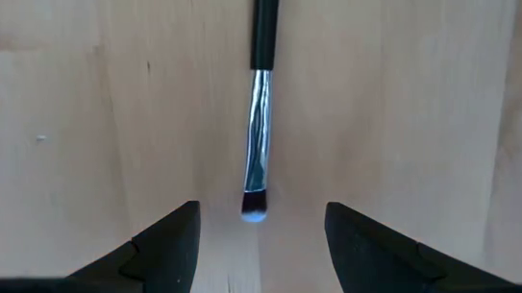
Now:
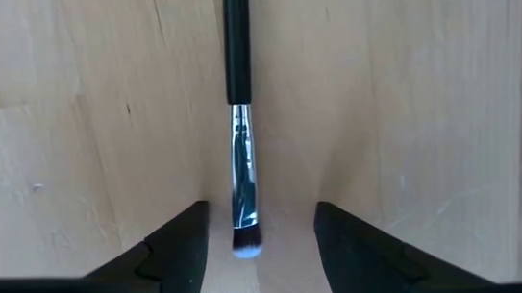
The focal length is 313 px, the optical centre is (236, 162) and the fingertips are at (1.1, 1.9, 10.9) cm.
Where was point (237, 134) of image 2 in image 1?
[257, 99]
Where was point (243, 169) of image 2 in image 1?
[259, 135]
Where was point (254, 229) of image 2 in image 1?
[261, 196]
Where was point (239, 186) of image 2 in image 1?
[253, 151]
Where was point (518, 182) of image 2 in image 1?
[493, 168]
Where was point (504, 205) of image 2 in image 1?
[479, 191]
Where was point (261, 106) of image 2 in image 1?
[278, 81]
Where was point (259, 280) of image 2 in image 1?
[259, 245]
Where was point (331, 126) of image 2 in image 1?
[338, 107]
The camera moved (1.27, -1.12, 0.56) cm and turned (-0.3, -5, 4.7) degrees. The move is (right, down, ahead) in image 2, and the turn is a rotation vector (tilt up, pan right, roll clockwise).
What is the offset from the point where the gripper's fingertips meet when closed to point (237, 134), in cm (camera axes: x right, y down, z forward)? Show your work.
Match in image 1: (257, 99)
Lens distortion: small
Corrected for the turn = (257, 99) rotated by (0.3, 5, -4.7) degrees = (279, 94)
Shift in x = 279 - 237 = 42 px
Pixels from centre = 279 - 236 = 43 px
Depth = (focal length · move right - pixels from centre · move ahead) / shift = (313 · 1.27 - 43 · 0.56) / 42 = (397.51 - 24.08) / 42 = 373.43 / 42 = 8.9 cm
Right of the camera = (x - centre x) · depth / focal length = (237 - 236) · 8.9 / 313 = 0.0 cm
Down from the camera = (y - centre y) · depth / focal length = (134 - 162) · 8.9 / 313 = -0.8 cm
Offset = (right, down, depth) - fingertips = (0.0, -0.8, 8.9) - (1.1, 1.9, 10.9) = (-1.1, -2.7, -2.0) cm
Is that point where the fingertips would close? no
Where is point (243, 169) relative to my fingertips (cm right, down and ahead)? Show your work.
Match in image 1: (259, 135)
Lens distortion: small
Corrected for the turn = (259, 135) rotated by (0.3, 5, -4.7) degrees = (284, 130)
Shift in x = 284 - 243 = 41 px
Pixels from centre = 284 - 236 = 48 px
Depth = (focal length · move right - pixels from centre · move ahead) / shift = (313 · 1.27 - 48 · 0.56) / 41 = (397.51 - 26.88) / 41 = 370.63 / 41 = 9.0 cm
Right of the camera = (x - centre x) · depth / focal length = (243 - 236) · 9.0 / 313 = 0.2 cm
Down from the camera = (y - centre y) · depth / focal length = (169 - 162) · 9.0 / 313 = 0.2 cm
Offset = (right, down, depth) - fingertips = (0.2, 0.2, 9.0) - (1.1, 1.9, 10.9) = (-0.9, -1.7, -1.9) cm
Is that point where the fingertips would close? no
